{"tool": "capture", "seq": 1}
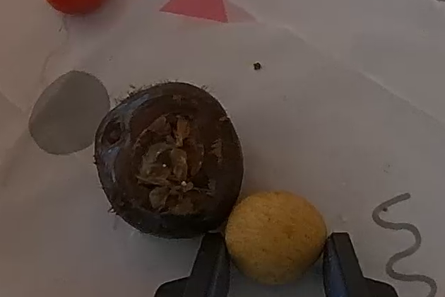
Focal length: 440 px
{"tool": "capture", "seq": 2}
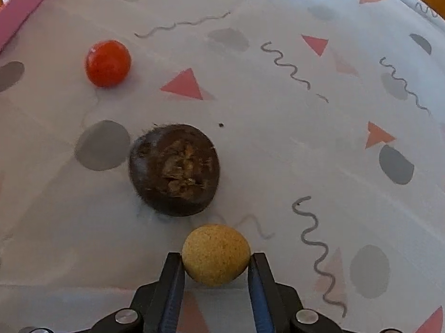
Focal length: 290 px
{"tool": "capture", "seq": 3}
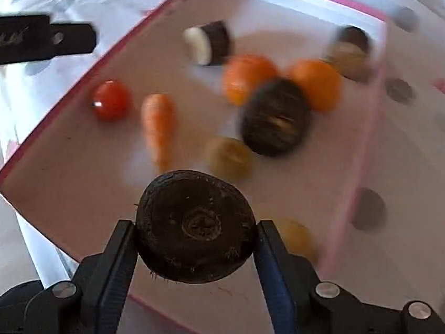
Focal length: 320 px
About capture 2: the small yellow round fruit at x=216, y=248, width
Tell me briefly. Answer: It measures about 2.6 cm.
